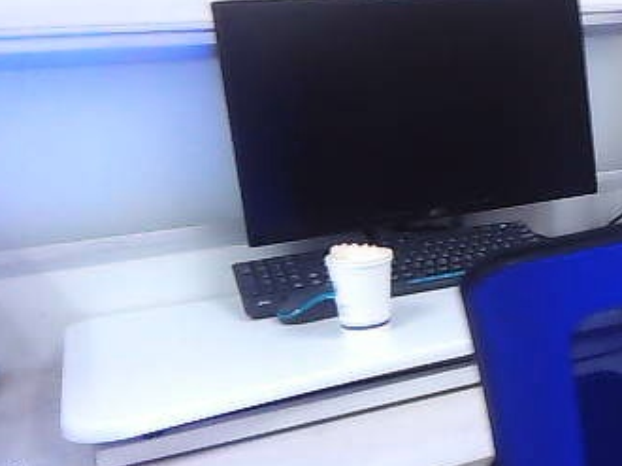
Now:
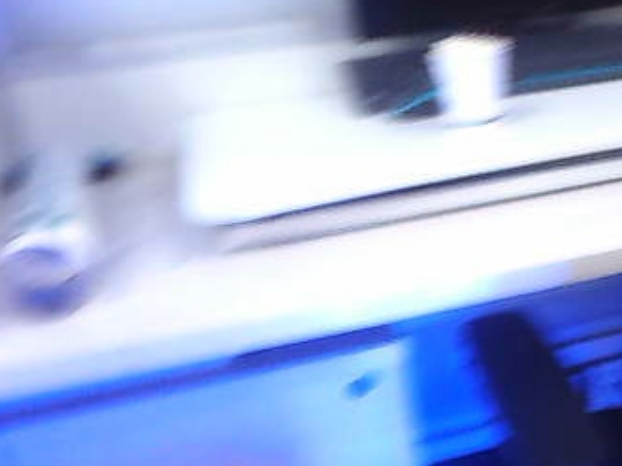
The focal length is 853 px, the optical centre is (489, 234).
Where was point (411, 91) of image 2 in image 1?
[303, 294]
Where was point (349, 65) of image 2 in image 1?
[243, 267]
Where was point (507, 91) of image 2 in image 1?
[395, 293]
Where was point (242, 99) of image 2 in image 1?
[130, 303]
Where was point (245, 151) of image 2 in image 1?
[130, 362]
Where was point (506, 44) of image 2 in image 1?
[396, 245]
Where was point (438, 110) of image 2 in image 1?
[328, 314]
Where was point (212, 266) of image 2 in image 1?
out of view
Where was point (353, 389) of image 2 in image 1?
out of view
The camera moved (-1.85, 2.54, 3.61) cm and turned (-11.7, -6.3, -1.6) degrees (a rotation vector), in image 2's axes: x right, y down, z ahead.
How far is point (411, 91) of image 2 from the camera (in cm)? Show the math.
In image 1: (303, 294)
Lens distortion: small
With the camera's turn undone = (303, 294) rotated by (11.7, 6.3, 1.6) degrees = (400, 115)
Parallax in y = 115 − 91 = 24 px
Pixels from centre = 115 − 234 = -119 px
Depth = (focal length × move down − pixels from centre × move ahead) / parallax = (853 × 2.54 − (-119) × 3.61) / 24 = (2166.62 − (-429.59)) / 24 = 2596.21 / 24 = 108.2 cm
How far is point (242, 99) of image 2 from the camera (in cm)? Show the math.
In image 1: (130, 303)
Lens distortion: small
With the camera's turn undone = (130, 303) rotated by (11.7, 6.3, 1.6) degrees = (235, 120)
Parallax in y = 120 − 99 = 21 px
Pixels from centre = 120 − 234 = -114 px
Depth = (focal length × move down − pixels from centre × move ahead) / parallax = (853 × 2.54 − (-114) × 3.61) / 21 = (2166.62 − (-411.54)) / 21 = 2578.16 / 21 = 122.8 cm
